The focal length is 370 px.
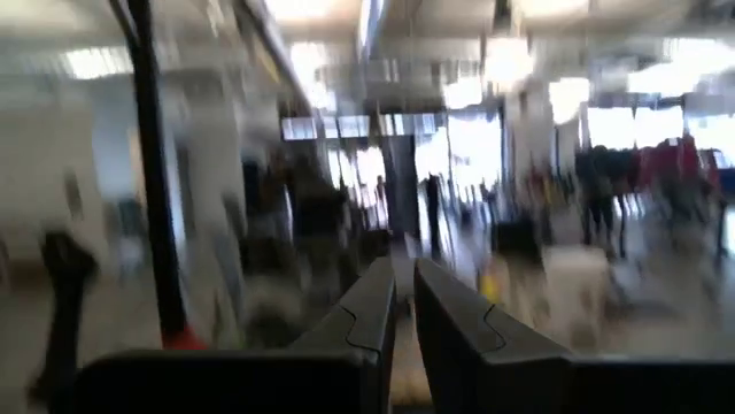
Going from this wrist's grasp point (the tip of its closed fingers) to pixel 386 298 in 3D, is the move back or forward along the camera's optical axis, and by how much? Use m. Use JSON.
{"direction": "back", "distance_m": 0.032}

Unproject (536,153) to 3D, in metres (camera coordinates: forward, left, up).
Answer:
(4.223, -1.890, 0.618)

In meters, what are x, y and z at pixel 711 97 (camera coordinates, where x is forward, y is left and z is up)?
(3.853, -3.561, 1.156)

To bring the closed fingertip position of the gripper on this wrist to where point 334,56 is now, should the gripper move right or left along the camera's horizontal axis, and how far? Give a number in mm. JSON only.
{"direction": "left", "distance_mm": 420}

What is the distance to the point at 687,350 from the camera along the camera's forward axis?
260.5cm

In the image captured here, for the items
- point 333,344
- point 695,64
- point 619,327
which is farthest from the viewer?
point 695,64

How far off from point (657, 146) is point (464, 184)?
207.9 cm

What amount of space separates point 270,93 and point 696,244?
5.01 meters

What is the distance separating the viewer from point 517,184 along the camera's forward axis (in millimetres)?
4253

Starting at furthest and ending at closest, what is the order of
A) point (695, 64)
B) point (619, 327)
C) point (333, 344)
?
point (695, 64)
point (619, 327)
point (333, 344)

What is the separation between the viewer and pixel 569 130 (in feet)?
13.54

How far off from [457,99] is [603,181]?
1.85 meters

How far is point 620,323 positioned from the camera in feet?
9.94

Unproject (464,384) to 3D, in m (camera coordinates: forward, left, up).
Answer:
(0.067, -0.017, -0.032)

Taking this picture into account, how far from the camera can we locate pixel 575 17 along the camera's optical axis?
3918 millimetres

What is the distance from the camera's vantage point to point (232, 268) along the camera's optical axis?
5.816ft

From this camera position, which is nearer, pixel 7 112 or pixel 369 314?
pixel 369 314

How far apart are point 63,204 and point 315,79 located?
3.14 metres

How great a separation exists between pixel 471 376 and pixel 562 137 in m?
4.67

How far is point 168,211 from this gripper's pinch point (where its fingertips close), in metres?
0.74

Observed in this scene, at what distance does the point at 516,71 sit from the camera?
4117mm

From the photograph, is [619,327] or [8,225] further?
[8,225]

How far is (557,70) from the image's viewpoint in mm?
4059

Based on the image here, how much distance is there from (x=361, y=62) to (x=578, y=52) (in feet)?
7.76

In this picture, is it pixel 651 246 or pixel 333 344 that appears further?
pixel 651 246

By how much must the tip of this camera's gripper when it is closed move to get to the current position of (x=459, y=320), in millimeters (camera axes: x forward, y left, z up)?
(-39, -6, -3)

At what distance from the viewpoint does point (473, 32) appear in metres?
4.08
